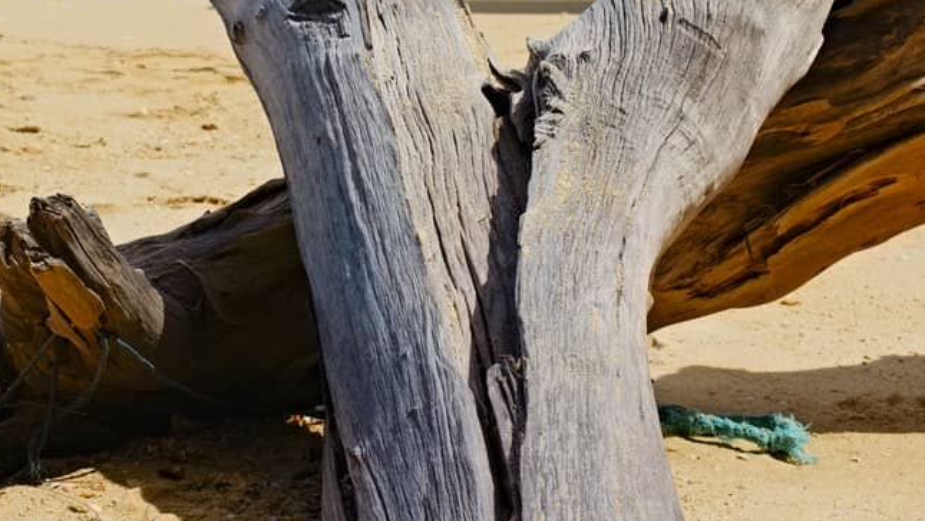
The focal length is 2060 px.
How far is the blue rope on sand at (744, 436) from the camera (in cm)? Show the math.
Edge pixels: (658, 409), (809, 442)
Actual size ≈ 27.1 cm
Size in the image = sqrt((809 - 658)^2 + (442 - 409)^2) = 155 px
Depth = focal length * actual size / size in the image = 2060 * 27.1 / 155 = 360.2 cm
